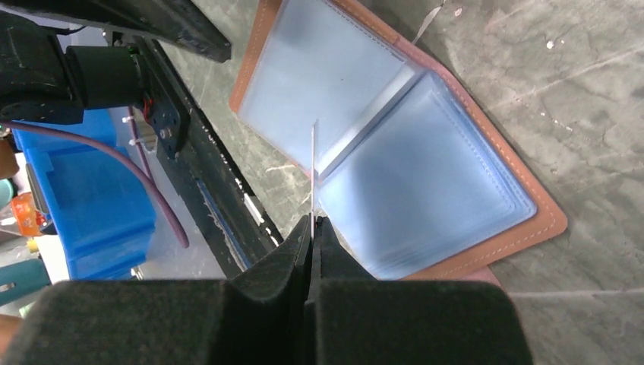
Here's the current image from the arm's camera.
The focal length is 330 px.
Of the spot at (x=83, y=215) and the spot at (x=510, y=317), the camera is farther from the spot at (x=83, y=215).
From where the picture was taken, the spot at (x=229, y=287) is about 0.035 metres away.
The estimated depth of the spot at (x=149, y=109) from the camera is 0.360 metres.
